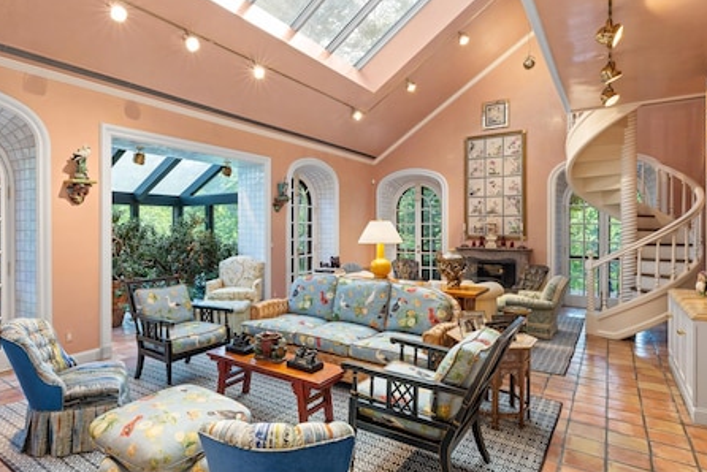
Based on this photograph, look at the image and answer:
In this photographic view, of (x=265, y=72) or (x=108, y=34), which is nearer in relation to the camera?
(x=108, y=34)

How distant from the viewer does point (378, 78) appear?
6.32 metres

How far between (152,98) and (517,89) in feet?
20.6

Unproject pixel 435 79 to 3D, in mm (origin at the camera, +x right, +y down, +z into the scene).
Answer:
(1357, -2694, 7313)

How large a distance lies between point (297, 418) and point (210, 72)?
3.94 metres

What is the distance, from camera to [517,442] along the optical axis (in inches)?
115

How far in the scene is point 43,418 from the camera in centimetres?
238

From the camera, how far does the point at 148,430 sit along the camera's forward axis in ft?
6.69

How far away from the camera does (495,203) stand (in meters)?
8.06

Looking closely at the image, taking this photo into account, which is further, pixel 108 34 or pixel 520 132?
pixel 520 132

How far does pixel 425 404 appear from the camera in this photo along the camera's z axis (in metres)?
2.36

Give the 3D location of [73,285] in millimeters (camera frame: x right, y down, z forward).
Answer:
(-2877, 511, 3963)

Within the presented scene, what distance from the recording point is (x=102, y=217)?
4.20m

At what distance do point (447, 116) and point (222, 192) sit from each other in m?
4.74

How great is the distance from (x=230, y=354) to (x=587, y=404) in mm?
2900

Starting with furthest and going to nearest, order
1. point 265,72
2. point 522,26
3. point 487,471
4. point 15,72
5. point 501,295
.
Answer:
point 522,26
point 501,295
point 265,72
point 15,72
point 487,471

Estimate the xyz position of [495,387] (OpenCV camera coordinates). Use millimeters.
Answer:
(957, 1042, 3015)

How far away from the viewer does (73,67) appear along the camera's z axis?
153 inches

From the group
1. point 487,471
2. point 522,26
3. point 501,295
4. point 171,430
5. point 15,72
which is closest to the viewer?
point 171,430

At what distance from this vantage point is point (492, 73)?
8.00 m

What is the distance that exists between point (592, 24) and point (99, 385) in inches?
164

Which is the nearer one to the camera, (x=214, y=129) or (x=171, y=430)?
(x=171, y=430)

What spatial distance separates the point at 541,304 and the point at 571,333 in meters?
0.77
